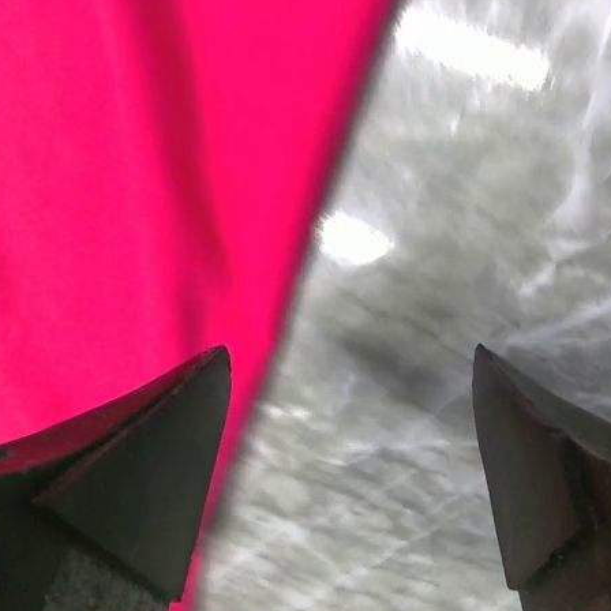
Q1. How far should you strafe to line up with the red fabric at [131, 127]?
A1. Left: 73 millimeters.

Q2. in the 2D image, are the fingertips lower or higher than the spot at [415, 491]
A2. Higher.

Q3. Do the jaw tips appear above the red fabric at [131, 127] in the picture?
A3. No.

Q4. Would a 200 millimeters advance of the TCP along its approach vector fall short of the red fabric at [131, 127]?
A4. No.

